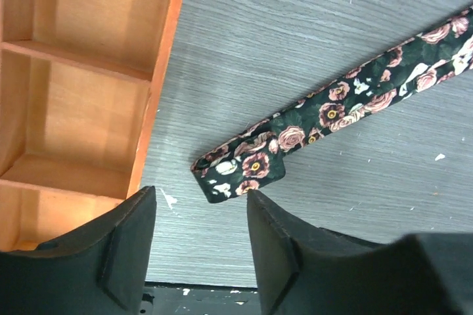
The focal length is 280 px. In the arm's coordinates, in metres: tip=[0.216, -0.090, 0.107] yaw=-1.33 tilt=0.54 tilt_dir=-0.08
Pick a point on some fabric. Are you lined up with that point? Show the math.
Fabric: at (441, 52)
Where the gripper would land: (180, 140)
Error right in the image ≈ 0.214 m
Error up in the image ≈ 0.069 m
Image right, in the arm's axes = (cos(yaw), sin(yaw)) = (cos(-1.33), sin(-1.33)) = (0.238, -0.971)
Image up, in the arm's axes = (-sin(yaw), cos(yaw)) = (0.971, 0.238)
Move = error right × image right + error up × image up = 0.214 × (0.238, -0.971) + 0.069 × (0.971, 0.238) = (0.118, -0.191) m
New position = tip + move = (0.216, -0.090) + (0.118, -0.191) = (0.334, -0.281) m
Distance to move = √(0.118² + (-0.191)²) = 0.225 m
Lined up (within 0.02 m)? 0.225 ≥ 0.02, so no
